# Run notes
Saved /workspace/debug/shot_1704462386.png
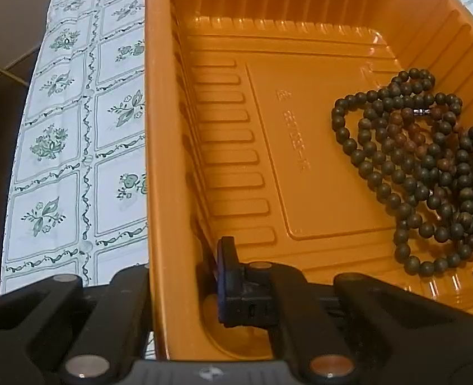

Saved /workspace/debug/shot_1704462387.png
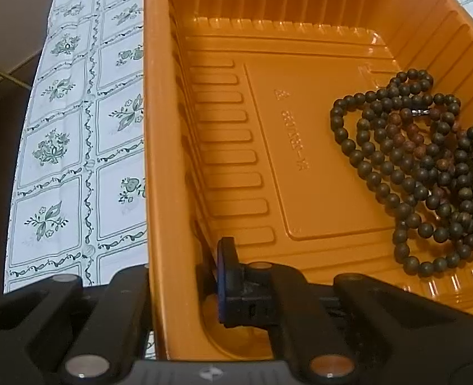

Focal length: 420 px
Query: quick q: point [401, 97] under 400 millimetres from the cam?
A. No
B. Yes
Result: B.
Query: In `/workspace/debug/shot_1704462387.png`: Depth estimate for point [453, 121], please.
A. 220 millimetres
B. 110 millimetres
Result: A.
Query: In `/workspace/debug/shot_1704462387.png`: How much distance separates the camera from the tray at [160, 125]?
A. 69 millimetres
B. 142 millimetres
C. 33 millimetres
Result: B.
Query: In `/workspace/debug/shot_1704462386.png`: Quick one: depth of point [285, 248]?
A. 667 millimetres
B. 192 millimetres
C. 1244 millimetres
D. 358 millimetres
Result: B.
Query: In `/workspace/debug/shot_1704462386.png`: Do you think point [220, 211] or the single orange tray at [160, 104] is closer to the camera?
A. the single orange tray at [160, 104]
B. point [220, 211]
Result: A.
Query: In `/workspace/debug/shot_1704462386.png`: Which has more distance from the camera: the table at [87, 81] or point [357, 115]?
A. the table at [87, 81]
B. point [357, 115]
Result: A.
